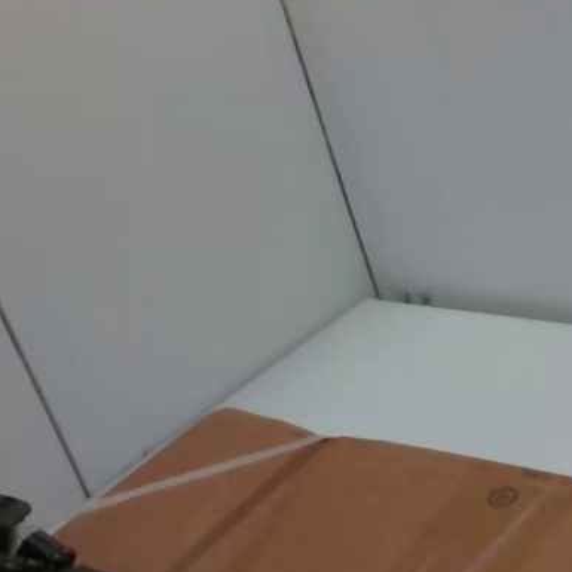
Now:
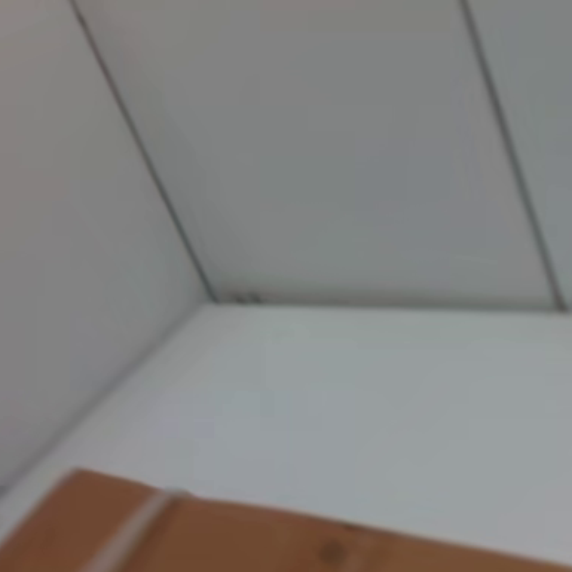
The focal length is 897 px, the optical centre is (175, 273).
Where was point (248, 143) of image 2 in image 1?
[440, 136]
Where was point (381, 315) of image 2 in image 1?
[564, 333]
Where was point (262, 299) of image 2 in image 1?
[429, 300]
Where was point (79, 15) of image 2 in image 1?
out of view
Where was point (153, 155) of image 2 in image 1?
[334, 140]
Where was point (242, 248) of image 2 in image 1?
[416, 246]
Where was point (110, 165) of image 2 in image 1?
[289, 146]
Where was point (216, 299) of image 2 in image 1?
[379, 295]
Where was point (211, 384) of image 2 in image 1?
[369, 380]
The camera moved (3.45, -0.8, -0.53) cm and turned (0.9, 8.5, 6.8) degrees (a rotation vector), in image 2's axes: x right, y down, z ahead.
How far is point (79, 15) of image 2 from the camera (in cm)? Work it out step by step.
Same point in image 1: out of view, so can't triangulate
Estimated depth ≈ 98.1 cm
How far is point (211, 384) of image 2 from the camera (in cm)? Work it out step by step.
Same point in image 1: (369, 380)
Lens distortion: small
Corrected for the turn = (369, 380) rotated by (-0.9, -8.5, -6.8) degrees = (245, 376)
Parallax in x = 245 - 211 = 34 px
Pixels from centre = 245 - 175 = 70 px
Depth = (focal length × move right - pixels from centre × move ahead) / parallax = (897 × 3.45 - 70 × (-0.53)) / 34 = (3094.65 - (-37.1)) / 34 = 3131.75 / 34 = 92.1 cm
